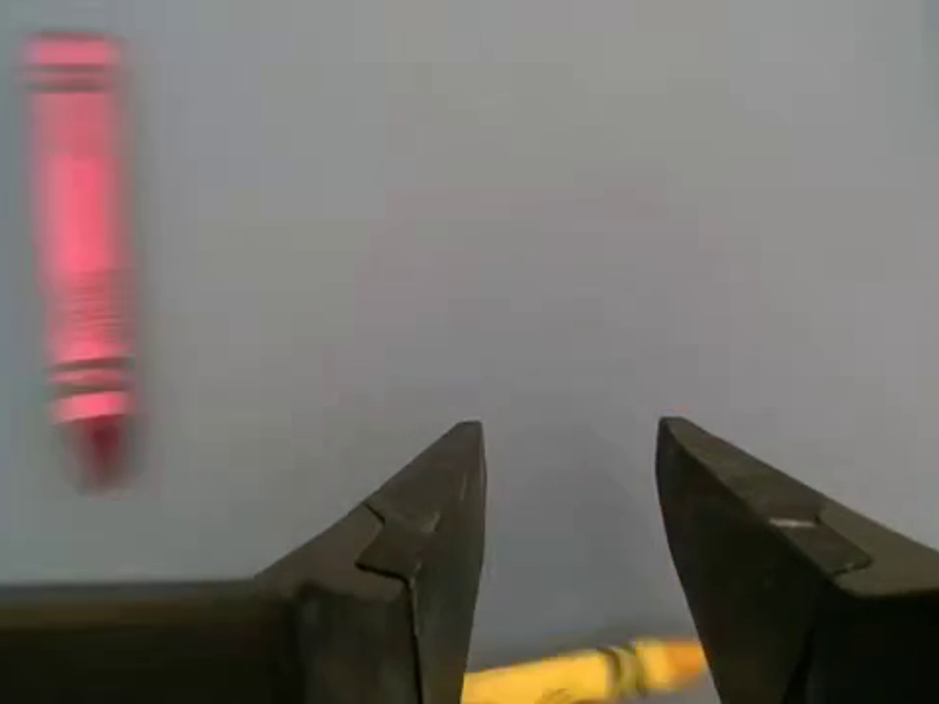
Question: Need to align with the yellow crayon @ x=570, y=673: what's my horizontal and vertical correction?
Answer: Right 0.001 m, then down 0.042 m

